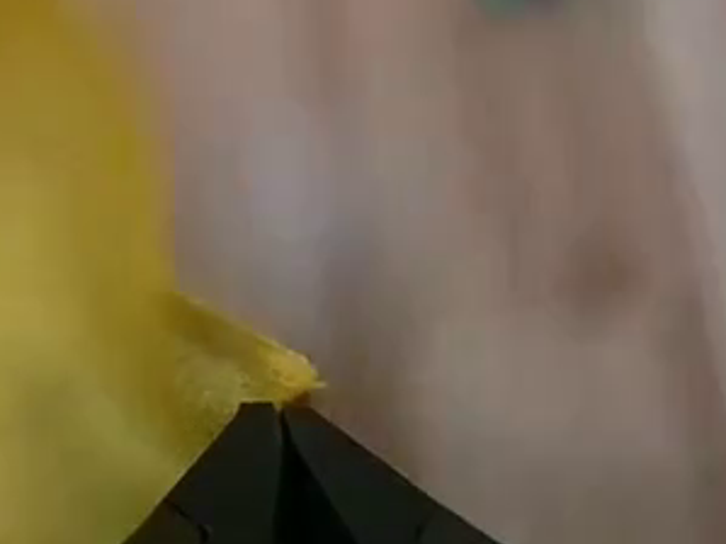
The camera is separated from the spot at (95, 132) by 109 mm.
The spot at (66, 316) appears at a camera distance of 106 mm.
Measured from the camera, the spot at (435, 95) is 112 mm away.
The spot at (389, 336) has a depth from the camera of 106 mm.
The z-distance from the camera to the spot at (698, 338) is 112 mm.
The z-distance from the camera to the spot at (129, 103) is 107 mm.
